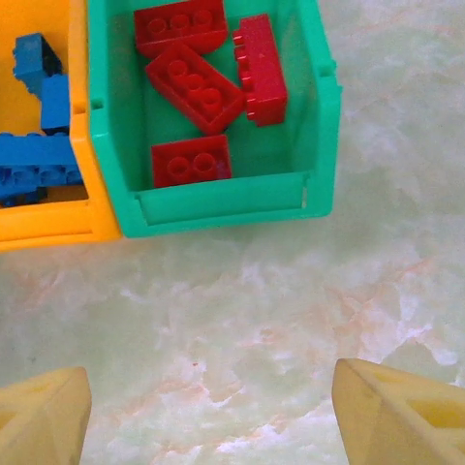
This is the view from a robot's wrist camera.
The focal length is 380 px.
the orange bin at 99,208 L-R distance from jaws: left: 2.4 inches
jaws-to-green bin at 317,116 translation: right: 2.1 inches, then up: 1.8 inches, then forward: 4.7 inches
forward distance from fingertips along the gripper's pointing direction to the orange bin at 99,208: 5.0 inches
